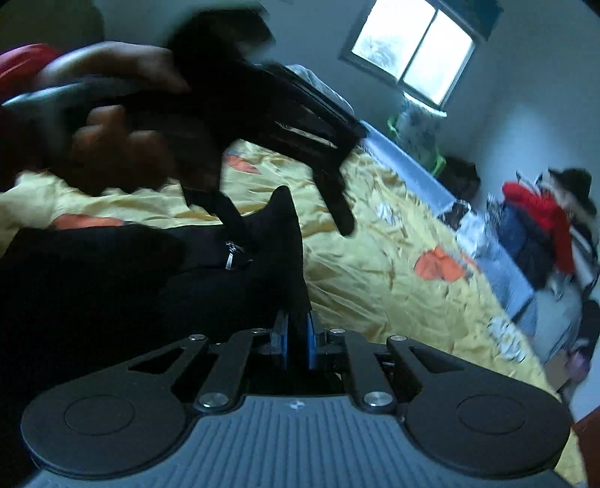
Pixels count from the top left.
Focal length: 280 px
Which of point (x=365, y=26) and point (x=353, y=410) is at the greater distance from the camera?
Answer:
point (x=365, y=26)
Which is farther away in this picture, point (x=179, y=298) or point (x=132, y=371)?
Answer:
point (x=179, y=298)
Where along the depth axis is point (x=397, y=129), counting from the camera, in mm?
Answer:
1896 millimeters
How far into the scene is point (x=128, y=424), counting from the camera, in mm?
Answer:
42 millimeters
